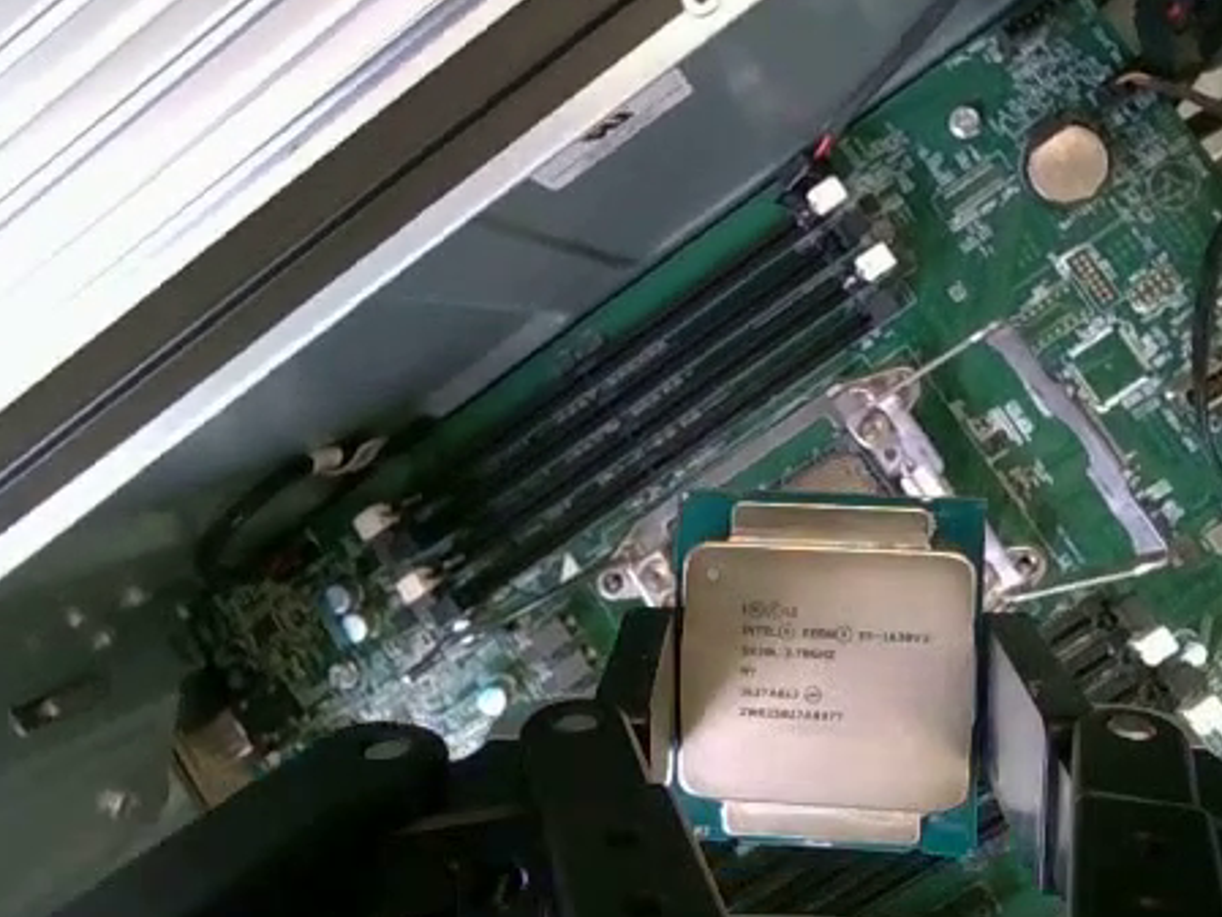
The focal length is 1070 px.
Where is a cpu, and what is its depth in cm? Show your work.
Location: (826, 676)
Edge pixels: (823, 841), (833, 501)
Span in pixels = sqrt((833 - 823)^2 + (841 - 501)^2) = 340 px
Actual span: about 4.4 cm
Depth = focal length * actual span / span in pixels = 1070 * 4.4 / 340 = 13.8 cm
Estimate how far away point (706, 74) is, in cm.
18.5
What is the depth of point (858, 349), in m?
0.282
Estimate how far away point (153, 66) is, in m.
0.335
